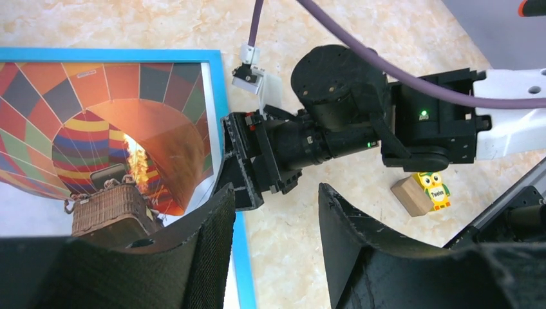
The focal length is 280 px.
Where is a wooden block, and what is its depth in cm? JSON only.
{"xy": [406, 189], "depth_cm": 44.7}
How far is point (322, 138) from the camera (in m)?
0.285
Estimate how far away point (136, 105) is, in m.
0.406
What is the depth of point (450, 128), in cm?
22.2
